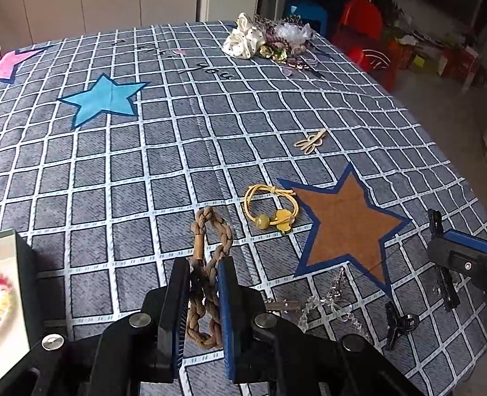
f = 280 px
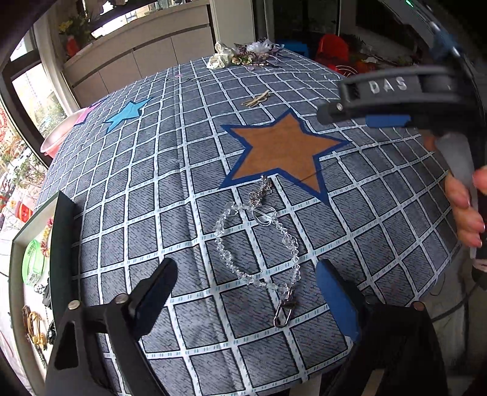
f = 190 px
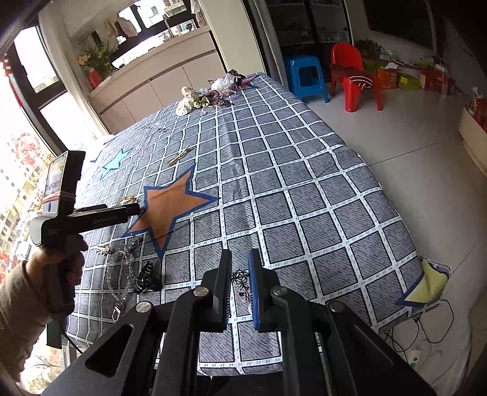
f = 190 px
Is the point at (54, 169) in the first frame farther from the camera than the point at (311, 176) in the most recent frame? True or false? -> True
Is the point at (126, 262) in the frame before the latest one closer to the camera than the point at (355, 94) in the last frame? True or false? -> True
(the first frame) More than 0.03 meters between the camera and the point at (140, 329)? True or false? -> True
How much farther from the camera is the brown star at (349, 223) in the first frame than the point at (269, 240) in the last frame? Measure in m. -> 0.091 meters
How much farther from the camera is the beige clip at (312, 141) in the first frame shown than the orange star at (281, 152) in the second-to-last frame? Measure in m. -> 0.140 meters
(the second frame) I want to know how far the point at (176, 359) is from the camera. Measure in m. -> 0.101 meters
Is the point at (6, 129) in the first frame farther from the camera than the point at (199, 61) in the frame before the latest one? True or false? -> False
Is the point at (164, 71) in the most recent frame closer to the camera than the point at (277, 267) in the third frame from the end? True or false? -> False
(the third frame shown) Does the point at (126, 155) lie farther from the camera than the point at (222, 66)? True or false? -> False
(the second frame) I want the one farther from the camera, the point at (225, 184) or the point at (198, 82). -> The point at (198, 82)
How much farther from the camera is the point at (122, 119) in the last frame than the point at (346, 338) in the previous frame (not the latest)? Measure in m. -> 1.180 meters
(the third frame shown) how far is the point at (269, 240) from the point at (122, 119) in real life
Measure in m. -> 1.694 meters
